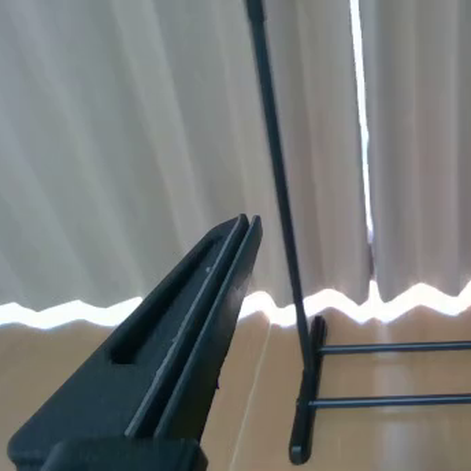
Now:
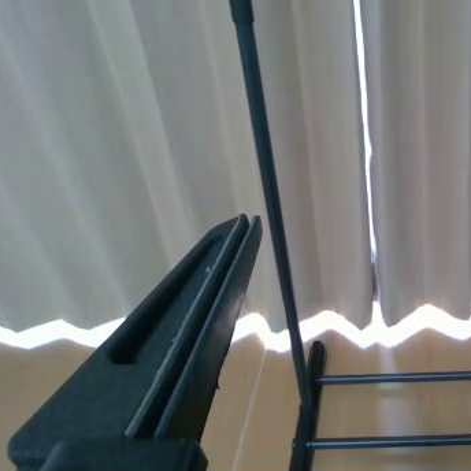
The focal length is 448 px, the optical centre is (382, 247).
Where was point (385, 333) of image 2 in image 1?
[381, 309]
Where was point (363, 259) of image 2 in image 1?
[361, 242]
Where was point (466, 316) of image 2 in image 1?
[456, 294]
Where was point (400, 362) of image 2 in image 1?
[395, 334]
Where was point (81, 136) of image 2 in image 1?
[104, 126]
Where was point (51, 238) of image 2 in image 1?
[73, 222]
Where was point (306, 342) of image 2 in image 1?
[308, 317]
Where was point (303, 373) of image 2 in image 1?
[306, 341]
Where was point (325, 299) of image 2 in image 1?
[326, 278]
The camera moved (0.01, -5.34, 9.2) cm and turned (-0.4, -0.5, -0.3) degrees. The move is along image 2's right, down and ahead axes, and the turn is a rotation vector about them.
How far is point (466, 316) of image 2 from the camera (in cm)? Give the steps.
Same point in image 1: (456, 294)
Lens distortion: small
Corrected for the turn = (456, 294) rotated by (0.4, 0.5, 0.3) degrees = (460, 291)
Disparity in y = 291 - 316 = -25 px
Pixels from centre = 291 - 247 = 44 px
Depth = (focal length * move down - pixels from centre * move ahead) / disparity = (448 * (-5.34) - 44 * 9.2) / (-25) = (-2392.32 - 404.8) / (-25) = -2797.12 / (-25) = 111.9 cm
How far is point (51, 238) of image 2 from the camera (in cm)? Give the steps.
Same point in image 1: (73, 222)
Lens distortion: small
Corrected for the turn = (73, 222) rotated by (0.4, 0.5, 0.3) degrees = (79, 217)
Disparity in x = 79 - 51 = 28 px
Pixels from centre = 79 - 382 = -303 px
Depth = (focal length * move right - pixels from centre * move ahead) / disparity = (448 * 0.01 - (-303) * 9.2) / 28 = (4.48 - (-2787.6)) / 28 = 2792.08 / 28 = 99.7 cm
